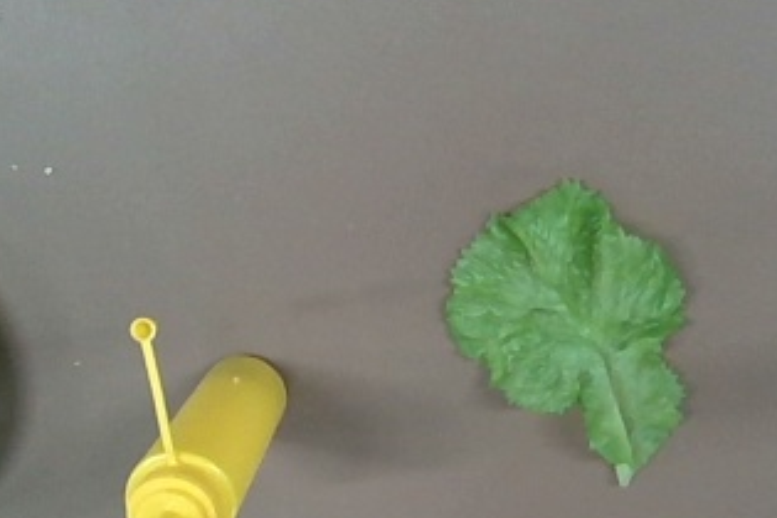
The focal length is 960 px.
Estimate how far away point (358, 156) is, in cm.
49.4
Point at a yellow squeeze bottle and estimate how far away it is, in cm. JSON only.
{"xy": [191, 482], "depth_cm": 39.5}
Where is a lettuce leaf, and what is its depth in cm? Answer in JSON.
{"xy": [568, 307], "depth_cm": 50.4}
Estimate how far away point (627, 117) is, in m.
0.48
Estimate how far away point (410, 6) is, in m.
0.47
